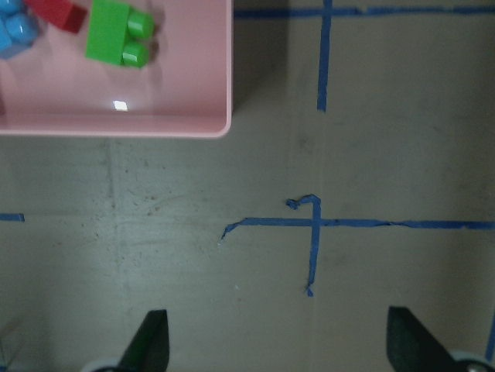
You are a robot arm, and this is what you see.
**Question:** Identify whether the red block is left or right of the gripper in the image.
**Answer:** left

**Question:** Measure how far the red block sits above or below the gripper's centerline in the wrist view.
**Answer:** 8.4 inches up

